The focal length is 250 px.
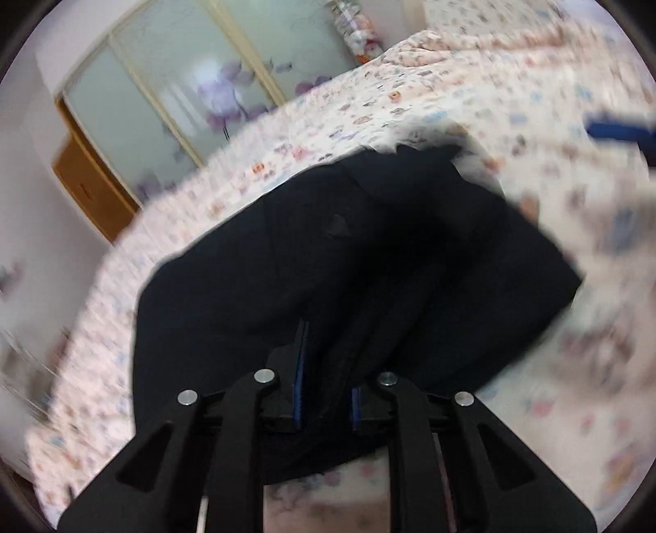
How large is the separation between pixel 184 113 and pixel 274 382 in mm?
2256

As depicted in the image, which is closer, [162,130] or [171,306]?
[171,306]

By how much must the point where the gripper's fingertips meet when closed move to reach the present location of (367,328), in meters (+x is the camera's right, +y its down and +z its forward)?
(0.018, -0.009, -0.025)

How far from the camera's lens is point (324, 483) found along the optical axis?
8.6 cm

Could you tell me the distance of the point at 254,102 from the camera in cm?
165.8

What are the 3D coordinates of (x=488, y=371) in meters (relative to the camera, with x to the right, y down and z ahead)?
(0.068, 0.044, 0.084)

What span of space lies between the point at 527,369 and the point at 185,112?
2310mm

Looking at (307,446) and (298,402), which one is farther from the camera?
(307,446)

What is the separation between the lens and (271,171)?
407 mm

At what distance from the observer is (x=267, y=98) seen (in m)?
1.667

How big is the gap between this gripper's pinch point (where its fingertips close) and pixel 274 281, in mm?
44

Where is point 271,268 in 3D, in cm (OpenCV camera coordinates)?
(-3.5, 0.1, 15.3)

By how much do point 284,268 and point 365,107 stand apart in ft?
1.408

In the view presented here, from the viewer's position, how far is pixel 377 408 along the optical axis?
2.59 inches

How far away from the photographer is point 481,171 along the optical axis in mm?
173

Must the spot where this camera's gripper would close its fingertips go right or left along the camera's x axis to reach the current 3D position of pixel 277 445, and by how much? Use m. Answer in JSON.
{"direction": "left", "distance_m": 0.021}

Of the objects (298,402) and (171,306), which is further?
(171,306)

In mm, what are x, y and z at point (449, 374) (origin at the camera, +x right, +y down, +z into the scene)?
(50, 44, 88)

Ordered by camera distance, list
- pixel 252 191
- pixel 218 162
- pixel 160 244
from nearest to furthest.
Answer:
1. pixel 252 191
2. pixel 160 244
3. pixel 218 162

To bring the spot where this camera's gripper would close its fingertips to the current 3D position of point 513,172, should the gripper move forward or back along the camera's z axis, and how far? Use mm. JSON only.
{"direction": "forward", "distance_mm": 24}

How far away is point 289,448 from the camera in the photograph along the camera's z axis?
3.35 inches

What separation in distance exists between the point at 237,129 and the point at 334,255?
2.116 m

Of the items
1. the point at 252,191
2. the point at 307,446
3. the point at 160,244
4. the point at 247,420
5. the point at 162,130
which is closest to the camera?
the point at 247,420

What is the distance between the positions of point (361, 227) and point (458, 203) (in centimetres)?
5.7

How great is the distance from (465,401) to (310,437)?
6.2 cm

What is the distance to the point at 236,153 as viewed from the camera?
86.5 cm

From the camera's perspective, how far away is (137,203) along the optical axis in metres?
1.824
